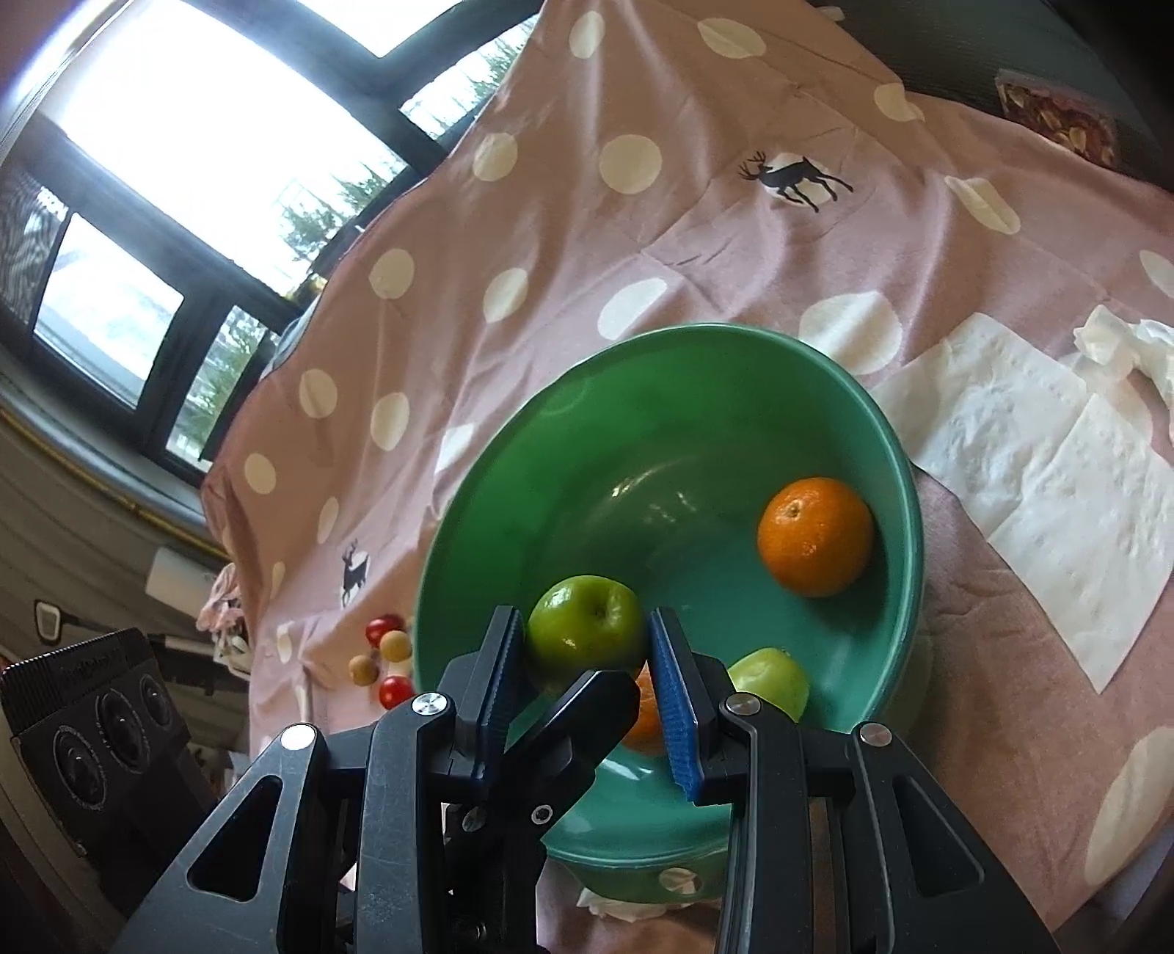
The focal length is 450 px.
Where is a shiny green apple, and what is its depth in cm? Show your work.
Position in the image: (585, 624)
Opposite edges: (527, 627), (644, 623)
Span in the image = √((644 - 527)² + (627 - 623)²) = 117 px
True span ≈ 2.9 cm
Depth = focal length · true span / span in the image = 450 · 2.9 / 117 = 11.2 cm
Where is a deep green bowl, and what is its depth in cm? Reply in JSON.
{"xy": [734, 382], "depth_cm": 18.0}
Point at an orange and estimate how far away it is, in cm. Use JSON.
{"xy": [815, 536], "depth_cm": 14.0}
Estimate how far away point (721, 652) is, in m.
0.181
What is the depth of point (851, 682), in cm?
13.0
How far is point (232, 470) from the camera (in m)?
0.581
